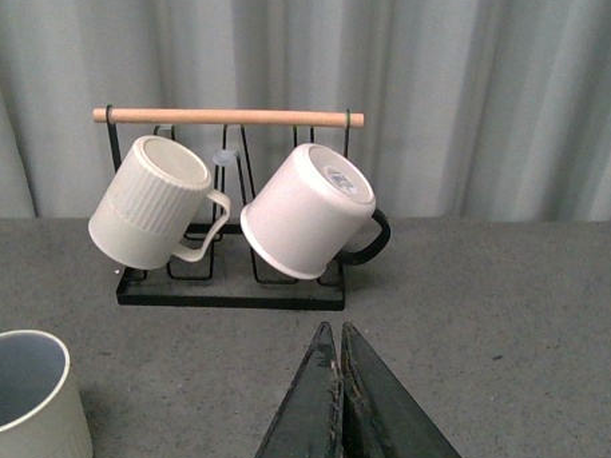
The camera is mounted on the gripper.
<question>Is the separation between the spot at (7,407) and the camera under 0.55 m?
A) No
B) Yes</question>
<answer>B</answer>
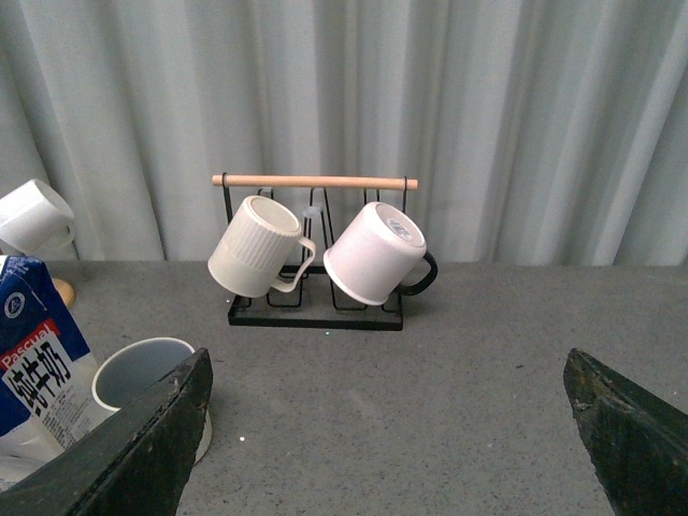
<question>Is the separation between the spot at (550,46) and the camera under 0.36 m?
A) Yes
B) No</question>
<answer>B</answer>
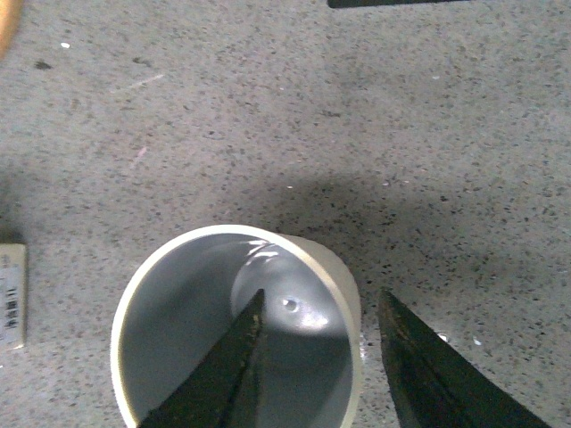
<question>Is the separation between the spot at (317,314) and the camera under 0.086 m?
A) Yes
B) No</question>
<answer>B</answer>
